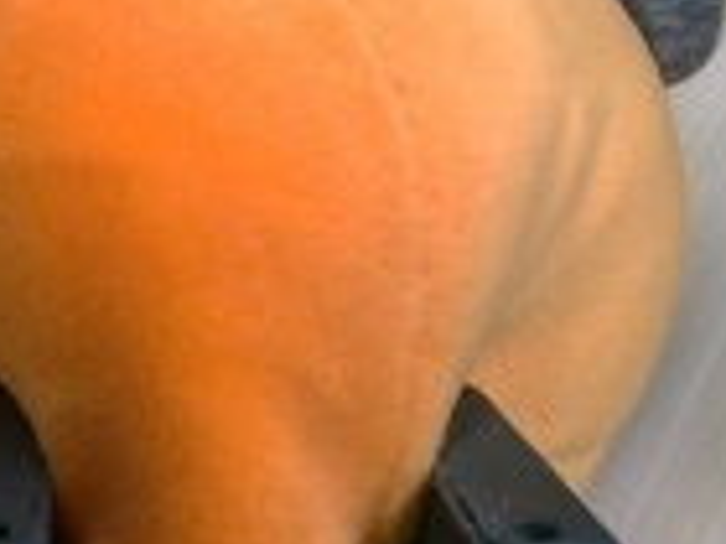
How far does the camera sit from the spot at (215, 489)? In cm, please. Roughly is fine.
8 cm
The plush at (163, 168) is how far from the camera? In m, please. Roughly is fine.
0.07 m
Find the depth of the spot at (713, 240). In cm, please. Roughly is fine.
30 cm
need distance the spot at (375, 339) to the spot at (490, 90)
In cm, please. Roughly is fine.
2 cm
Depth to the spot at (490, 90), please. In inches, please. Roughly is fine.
3 in
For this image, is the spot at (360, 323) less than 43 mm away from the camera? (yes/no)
no
